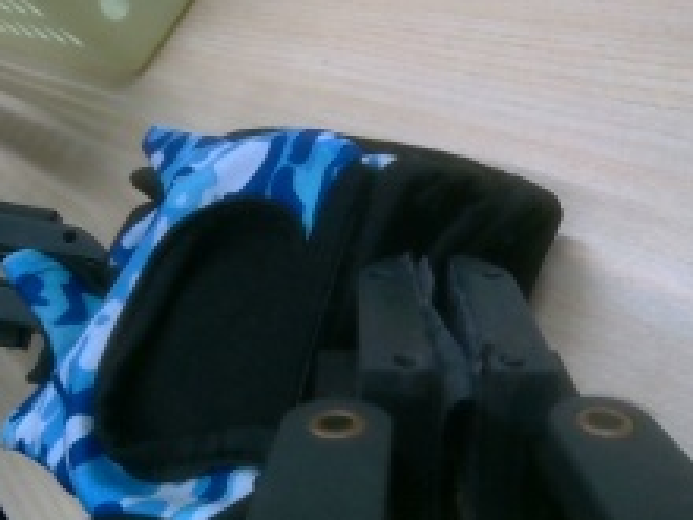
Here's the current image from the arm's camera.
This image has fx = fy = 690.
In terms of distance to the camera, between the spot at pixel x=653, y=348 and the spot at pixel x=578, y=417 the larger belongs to the spot at pixel x=653, y=348.
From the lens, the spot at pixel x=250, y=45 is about 21.5cm away.
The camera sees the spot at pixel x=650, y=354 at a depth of 11.0cm.
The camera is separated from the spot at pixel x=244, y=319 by 10.9cm.
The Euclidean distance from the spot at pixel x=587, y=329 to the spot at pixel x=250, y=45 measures 14.5cm.
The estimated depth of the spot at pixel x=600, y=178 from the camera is 13.0cm.
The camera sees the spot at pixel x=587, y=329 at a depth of 11.8cm.
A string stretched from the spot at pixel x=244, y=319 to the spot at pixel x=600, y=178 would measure 7.2cm.
